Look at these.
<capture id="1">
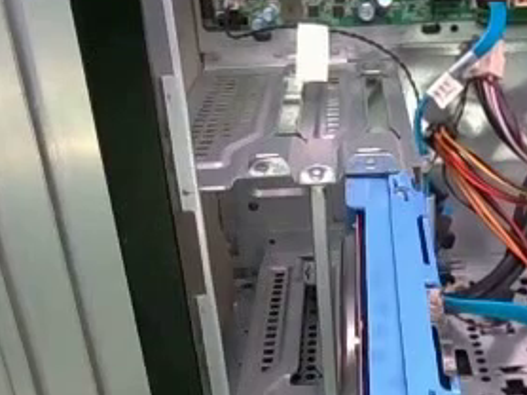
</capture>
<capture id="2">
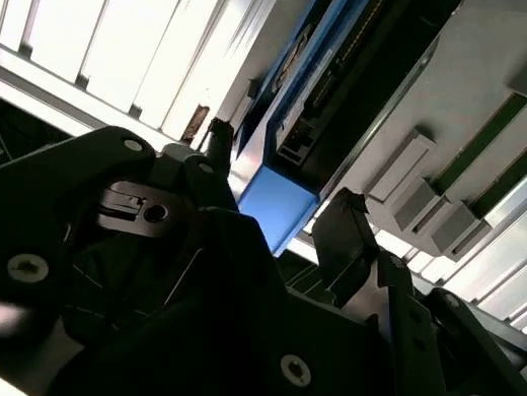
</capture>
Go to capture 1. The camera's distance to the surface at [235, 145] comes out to 27.9 centimeters.
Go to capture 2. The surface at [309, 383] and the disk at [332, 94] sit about 7.8 centimeters from each other.
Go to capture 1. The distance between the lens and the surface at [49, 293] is 46.8 centimeters.
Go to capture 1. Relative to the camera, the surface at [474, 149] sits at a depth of 39.6 centimeters.
